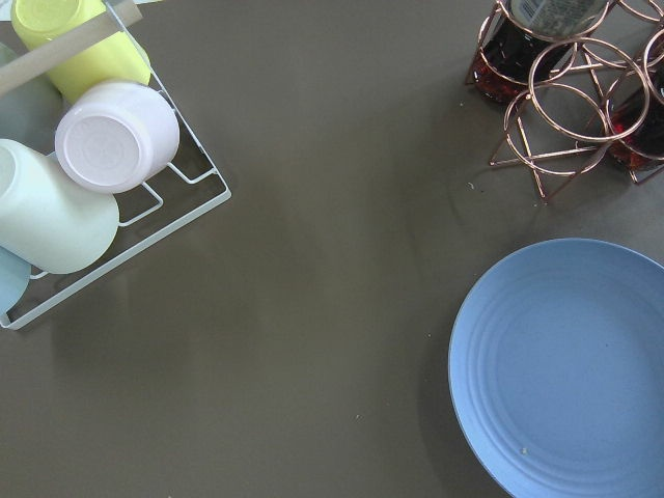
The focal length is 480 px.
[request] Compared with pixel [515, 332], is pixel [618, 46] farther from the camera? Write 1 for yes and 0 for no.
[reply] 1
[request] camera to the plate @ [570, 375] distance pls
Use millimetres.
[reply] ~403 millimeters
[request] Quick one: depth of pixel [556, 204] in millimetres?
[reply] ~447 millimeters
